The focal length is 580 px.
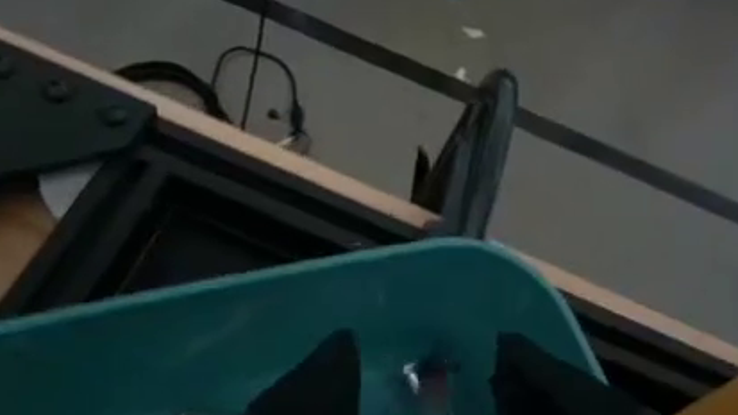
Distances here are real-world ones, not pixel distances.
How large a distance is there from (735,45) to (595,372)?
7.081ft

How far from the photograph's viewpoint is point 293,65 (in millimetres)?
1421

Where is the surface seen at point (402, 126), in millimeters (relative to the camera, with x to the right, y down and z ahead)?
(80, -190, 1396)

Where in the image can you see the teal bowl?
(149, 378)

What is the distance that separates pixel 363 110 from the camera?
4.582 feet

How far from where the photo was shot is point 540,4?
1.77 m

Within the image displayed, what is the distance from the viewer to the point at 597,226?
1370 millimetres

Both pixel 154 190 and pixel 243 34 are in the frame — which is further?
pixel 243 34

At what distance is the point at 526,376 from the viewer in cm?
8.4

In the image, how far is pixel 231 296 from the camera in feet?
0.44

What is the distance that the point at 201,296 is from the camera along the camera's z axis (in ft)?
0.42

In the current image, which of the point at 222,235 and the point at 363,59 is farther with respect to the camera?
the point at 363,59

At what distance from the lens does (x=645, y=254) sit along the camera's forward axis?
135.6cm

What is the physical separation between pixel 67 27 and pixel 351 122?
674 mm

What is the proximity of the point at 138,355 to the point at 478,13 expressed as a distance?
1690 millimetres

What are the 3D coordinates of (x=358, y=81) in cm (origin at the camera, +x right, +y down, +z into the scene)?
(-2.6, -30.3, 143.8)

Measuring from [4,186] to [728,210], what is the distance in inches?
66.11

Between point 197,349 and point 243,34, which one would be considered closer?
point 197,349
